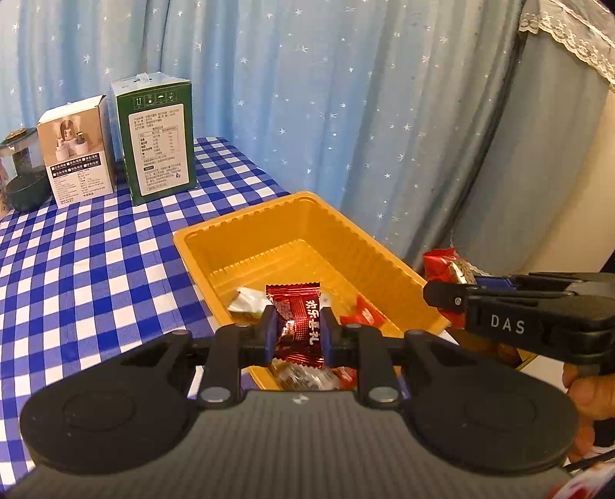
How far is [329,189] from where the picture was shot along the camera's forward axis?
3.492ft

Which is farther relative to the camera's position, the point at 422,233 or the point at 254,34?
the point at 422,233

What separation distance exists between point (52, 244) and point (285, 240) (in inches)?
15.58

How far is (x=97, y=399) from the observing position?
4.8 centimetres

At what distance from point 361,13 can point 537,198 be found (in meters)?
0.858

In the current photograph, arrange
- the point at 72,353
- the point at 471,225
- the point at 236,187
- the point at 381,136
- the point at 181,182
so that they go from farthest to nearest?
1. the point at 471,225
2. the point at 381,136
3. the point at 236,187
4. the point at 181,182
5. the point at 72,353

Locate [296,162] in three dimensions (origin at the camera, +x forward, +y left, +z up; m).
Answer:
(0.910, 0.009, 0.263)

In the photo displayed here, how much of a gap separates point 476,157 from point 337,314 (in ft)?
3.401

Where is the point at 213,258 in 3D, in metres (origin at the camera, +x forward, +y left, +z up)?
(0.355, 0.110, -0.020)

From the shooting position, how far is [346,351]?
0.093 m

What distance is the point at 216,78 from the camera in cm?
66.3

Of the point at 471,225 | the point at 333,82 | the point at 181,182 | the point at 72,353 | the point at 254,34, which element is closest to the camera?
the point at 72,353

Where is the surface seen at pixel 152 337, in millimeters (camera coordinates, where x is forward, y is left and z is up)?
(277, 164, -105)

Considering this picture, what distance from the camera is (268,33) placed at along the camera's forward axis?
0.606 m

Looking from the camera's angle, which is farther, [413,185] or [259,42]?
[413,185]

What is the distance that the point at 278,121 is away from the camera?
31.44 inches

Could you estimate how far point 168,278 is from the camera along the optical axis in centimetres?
34.3

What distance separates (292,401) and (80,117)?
54.6 cm

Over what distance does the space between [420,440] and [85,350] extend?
34.3 centimetres

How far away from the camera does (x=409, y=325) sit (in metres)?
0.315

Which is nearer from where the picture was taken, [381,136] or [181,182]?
[181,182]

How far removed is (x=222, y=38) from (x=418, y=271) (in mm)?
1318

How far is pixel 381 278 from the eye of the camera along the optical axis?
0.338 m
